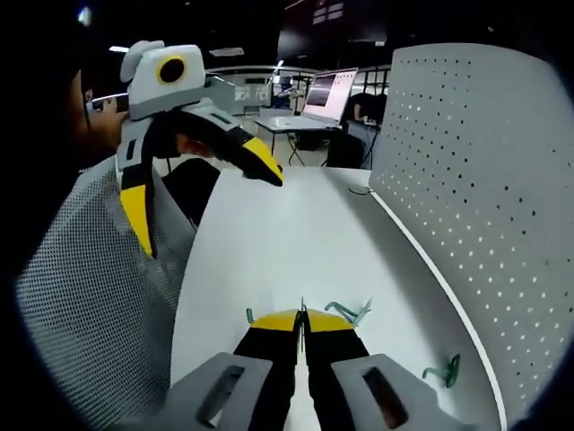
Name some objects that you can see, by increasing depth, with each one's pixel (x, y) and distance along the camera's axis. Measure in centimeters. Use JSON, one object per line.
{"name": "white folding table", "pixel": [278, 125], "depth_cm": 60.2}
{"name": "laptop", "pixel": [329, 92], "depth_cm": 64.3}

